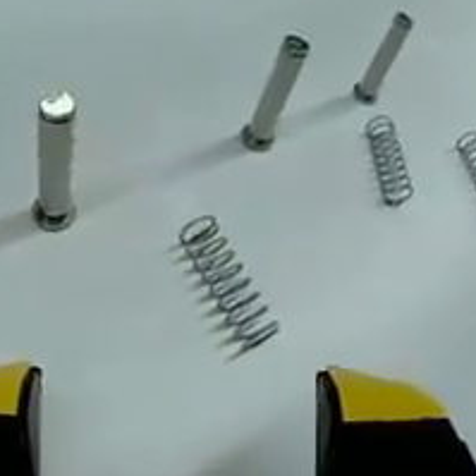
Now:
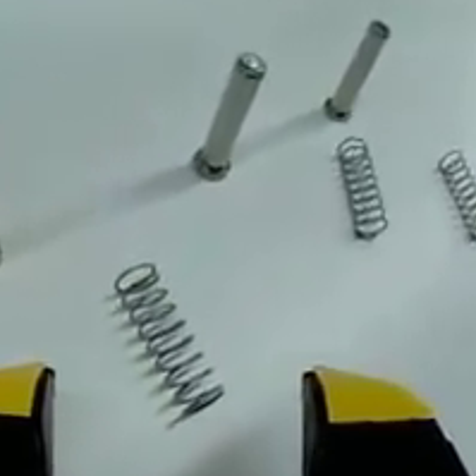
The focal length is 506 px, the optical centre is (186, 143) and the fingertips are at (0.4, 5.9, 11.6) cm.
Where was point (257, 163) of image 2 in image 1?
[296, 139]
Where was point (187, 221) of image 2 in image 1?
[237, 188]
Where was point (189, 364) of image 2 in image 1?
[247, 304]
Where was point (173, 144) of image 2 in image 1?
[218, 121]
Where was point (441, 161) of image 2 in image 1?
[459, 141]
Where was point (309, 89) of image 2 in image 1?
[340, 76]
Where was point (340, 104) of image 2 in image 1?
[368, 88]
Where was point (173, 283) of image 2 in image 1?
[230, 233]
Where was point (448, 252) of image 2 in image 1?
[465, 221]
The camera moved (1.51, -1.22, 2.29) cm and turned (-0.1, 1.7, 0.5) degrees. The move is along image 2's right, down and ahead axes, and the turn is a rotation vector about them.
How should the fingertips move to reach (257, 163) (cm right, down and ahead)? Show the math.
In image 1: (296, 139)
Lens distortion: small
With the camera's turn undone = (296, 139) rotated by (0.1, -1.7, -0.5) degrees = (280, 137)
Shift in y = 137 − 163 = -26 px
Pixels from centre = 137 − 143 = -6 px
Depth = (focal length × move down − pixels from centre × move ahead) / shift = (506 × (-1.22) − (-6) × 2.29) / (-26) = (-617.32 − (-13.74)) / (-26) = -603.58 / (-26) = 23.2 cm
Right of the camera = (x − centre x) × depth / focal length = (257 − 186) × 23.2 / 506 = 3.3 cm
Down from the camera = (y − centre y) × depth / focal length = (163 − 143) × 23.2 / 506 = 0.9 cm
From the fingertips = (right, down, depth) − fingertips = (3.3, 0.9, 23.2) − (0.4, 5.9, 11.6) = (2.9, -5.0, 11.6) cm
Between the fingers? no
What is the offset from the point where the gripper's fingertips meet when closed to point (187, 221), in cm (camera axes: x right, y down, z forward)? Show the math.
In image 1: (237, 188)
Lens distortion: small
With the camera's turn undone = (237, 188) rotated by (0.1, -1.7, -0.5) degrees = (222, 187)
Shift in x = 222 − 187 = 35 px
Pixels from centre = 222 − 186 = 36 px
Depth = (focal length × move right − pixels from centre × move ahead) / shift = (506 × 1.51 − 36 × 2.29) / 35 = (764.06 − 82.44) / 35 = 681.62 / 35 = 19.5 cm
Right of the camera = (x − centre x) × depth / focal length = (187 − 186) × 19.5 / 506 = 0.0 cm
Down from the camera = (y − centre y) × depth / focal length = (221 − 143) × 19.5 / 506 = 3.0 cm
From the fingertips = (right, down, depth) − fingertips = (0.0, 3.0, 19.5) − (0.4, 5.9, 11.6) = (-0.4, -2.9, 7.9) cm
Between the fingers? no
